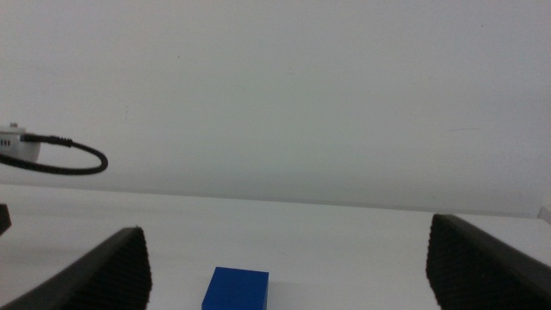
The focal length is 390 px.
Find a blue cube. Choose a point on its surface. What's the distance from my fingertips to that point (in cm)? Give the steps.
Where the fingertips would meet: at (293, 262), depth ≈ 11.9 cm
Blue cube: at (236, 288), depth ≈ 36.9 cm
Ahead = object depth - fingertip depth = 36.9 - 11.9 = 25.0 cm
Right of the fingertips ≈ -3.9 cm
Down from the fingertips ≈ 9.3 cm
Distance = √(ahead² + right² + down²) = √(25.0² + (-3.9)² + 9.3²) = 27.0 cm
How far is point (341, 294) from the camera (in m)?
0.421
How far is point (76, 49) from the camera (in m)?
0.574
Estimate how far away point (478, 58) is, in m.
0.574
